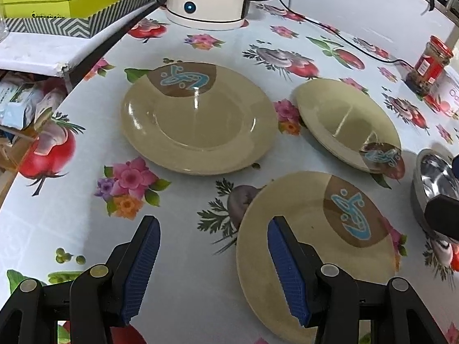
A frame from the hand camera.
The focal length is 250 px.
[INFO] breadth of the large beige plate at (198, 119): 14.8 cm
[INFO] the large beige plate at (198, 119) distance to camera: 24.2 cm
